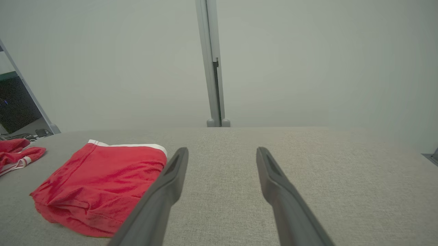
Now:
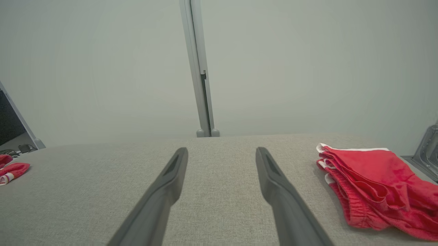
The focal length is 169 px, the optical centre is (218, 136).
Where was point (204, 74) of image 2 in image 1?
[216, 62]
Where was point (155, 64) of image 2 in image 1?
[167, 51]
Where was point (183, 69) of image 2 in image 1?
[195, 56]
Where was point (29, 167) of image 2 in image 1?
[45, 151]
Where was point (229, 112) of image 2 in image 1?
[241, 102]
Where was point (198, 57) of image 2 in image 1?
[210, 44]
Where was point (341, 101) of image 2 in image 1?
[360, 94]
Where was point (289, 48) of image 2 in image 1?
[308, 35]
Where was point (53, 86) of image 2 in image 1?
[66, 72]
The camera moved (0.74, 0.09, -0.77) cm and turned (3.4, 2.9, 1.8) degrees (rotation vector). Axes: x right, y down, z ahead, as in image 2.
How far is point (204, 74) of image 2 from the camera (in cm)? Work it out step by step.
In image 1: (216, 62)
Lens distortion: small
Corrected for the turn = (216, 62) rotated by (-3.4, -2.9, -1.8) degrees = (205, 74)
Shift in x = 205 − 204 = 1 px, too small to triangulate
Depth ≈ 69.6 cm
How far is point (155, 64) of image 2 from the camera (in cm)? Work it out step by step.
In image 1: (167, 51)
Lens distortion: small
Corrected for the turn = (167, 51) rotated by (-3.4, -2.9, -1.8) degrees = (157, 64)
Shift in x = 157 − 155 = 2 px, too small to triangulate
Depth ≈ 69.1 cm
